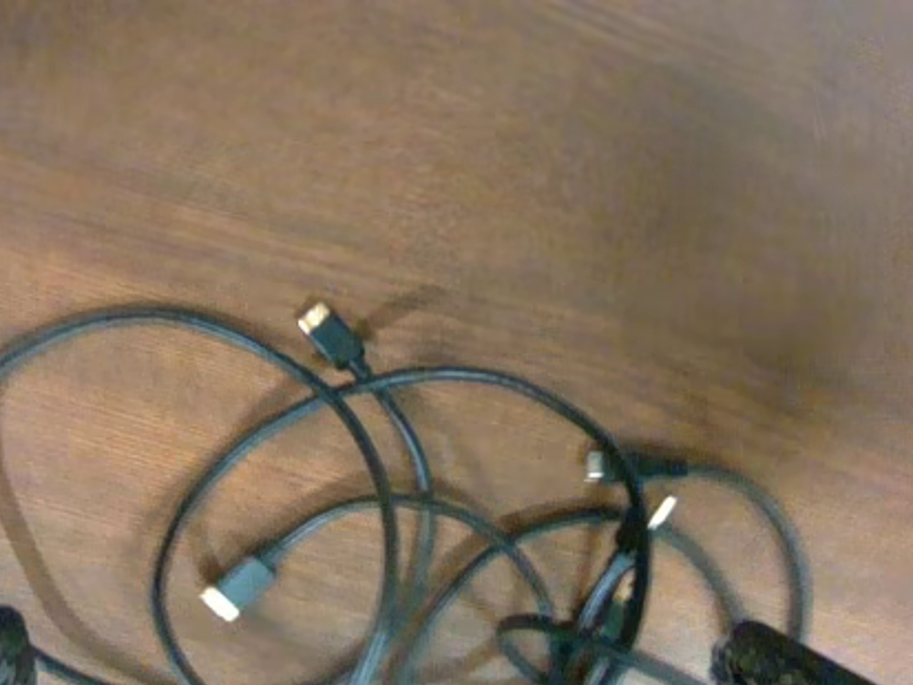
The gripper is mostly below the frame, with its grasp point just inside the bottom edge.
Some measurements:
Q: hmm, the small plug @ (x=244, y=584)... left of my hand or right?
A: Left
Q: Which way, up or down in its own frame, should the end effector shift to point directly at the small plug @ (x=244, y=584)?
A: Down
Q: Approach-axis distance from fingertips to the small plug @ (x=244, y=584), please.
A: 0.149 m
